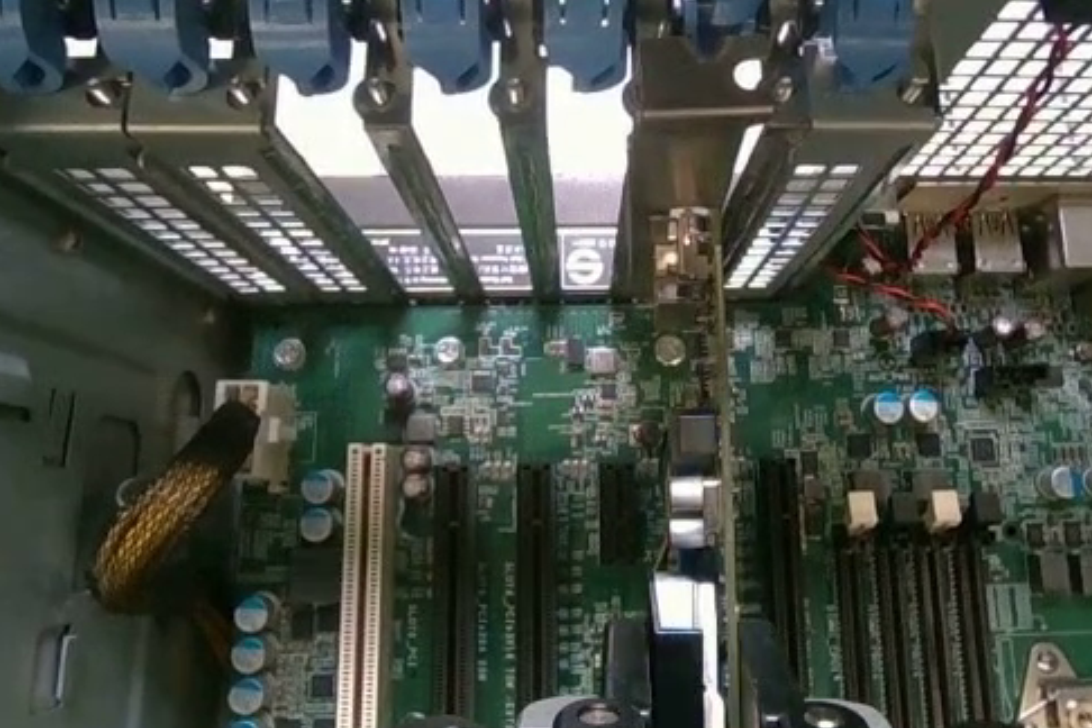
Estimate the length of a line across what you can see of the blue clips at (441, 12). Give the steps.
Actual size ≈ 1.1 cm
Edges: (402, 19), (484, 6)
Size in pixels = √((484 − 402)² + (19 − 6)²) = 83 px
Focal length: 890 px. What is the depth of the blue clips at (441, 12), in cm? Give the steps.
Distance from the camera = focal length × actual size / size in pixels = 890 × 1.1 / 83 = 11.8 cm
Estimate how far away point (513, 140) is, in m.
0.14
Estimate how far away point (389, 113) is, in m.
0.13
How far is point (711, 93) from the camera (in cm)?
13.2
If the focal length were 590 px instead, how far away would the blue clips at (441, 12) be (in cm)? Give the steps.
Distance from the camera = focal length × actual size / size in pixels = 590 × 1.1 / 83 = 7.8 cm
